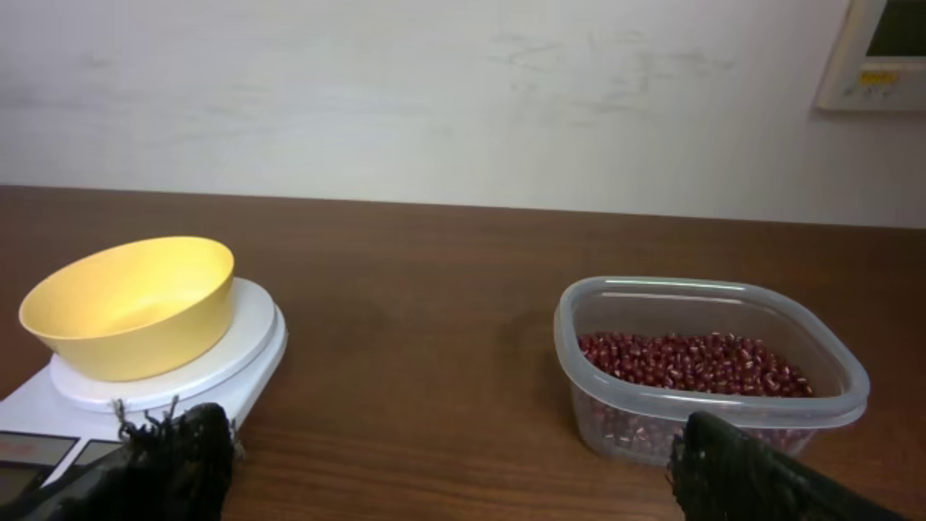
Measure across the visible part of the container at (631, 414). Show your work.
Actual size ≈ 15.7 cm
Edge pixels: (565, 370), (864, 370)
Size in pixels = 864 - 565 = 299 px
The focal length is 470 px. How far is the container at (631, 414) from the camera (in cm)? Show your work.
Depth = focal length · actual size / size in pixels = 470 · 15.7 / 299 = 24.7 cm
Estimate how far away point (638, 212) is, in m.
0.611
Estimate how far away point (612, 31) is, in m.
0.515
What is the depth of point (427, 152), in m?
0.604
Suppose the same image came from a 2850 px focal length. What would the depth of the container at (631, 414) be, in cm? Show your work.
Depth = focal length · actual size / size in pixels = 2850 · 15.7 / 299 = 149.6 cm
